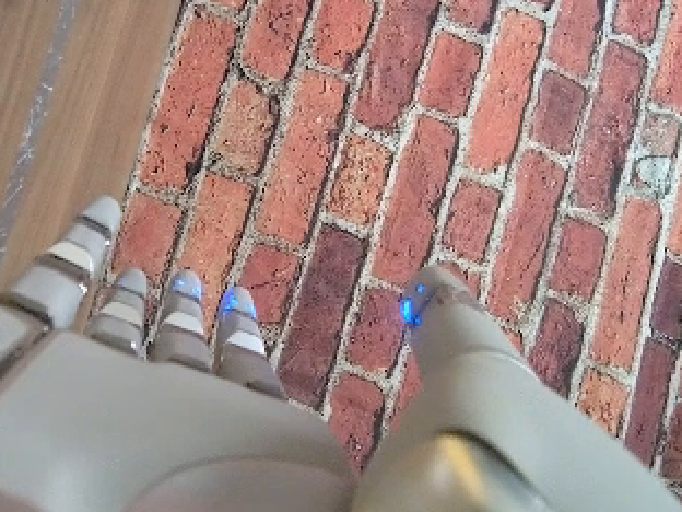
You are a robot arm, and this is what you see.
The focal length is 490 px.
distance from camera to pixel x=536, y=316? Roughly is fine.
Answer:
Somewhere near 63 centimetres.
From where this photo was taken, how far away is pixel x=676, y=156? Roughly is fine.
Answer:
About 70 centimetres.
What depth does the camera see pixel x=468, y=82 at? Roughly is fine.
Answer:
Somewhere near 61 centimetres.
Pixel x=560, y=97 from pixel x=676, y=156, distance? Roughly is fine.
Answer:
Somewhere around 16 centimetres.
